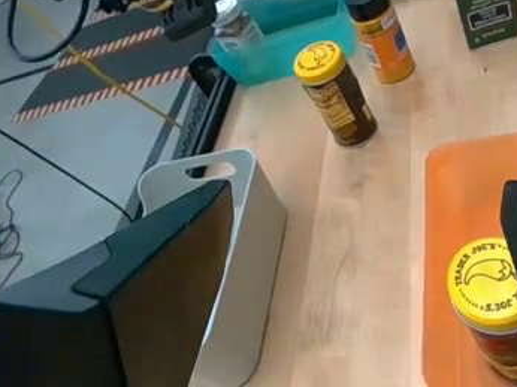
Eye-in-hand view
Suppose a fan blew on the yellow lid seen at (489, 296) from the side that faces the centre of the picture. Which way would it get pushed, right or left?
[a] left
[b] right
[b] right
Suppose a cable pulls the yellow lid seen at (489, 296) and the yellow-lidded jar seen at (323, 67) toward the lens at the same speed. Does the yellow lid seen at (489, 296) arrive first?
[a] yes
[b] no
[a] yes
Picture this frame reflected across its horizontal center line. On which side of the yellow lid seen at (489, 296), left or right, does the yellow-lidded jar seen at (323, 67) land?
[a] right
[b] left
[b] left
With fake shallow focus locked on the nearest part of the scene, which of the yellow-lidded jar seen at (323, 67) or the yellow lid seen at (489, 296) would look softer?
[a] the yellow-lidded jar
[b] the yellow lid
[a] the yellow-lidded jar
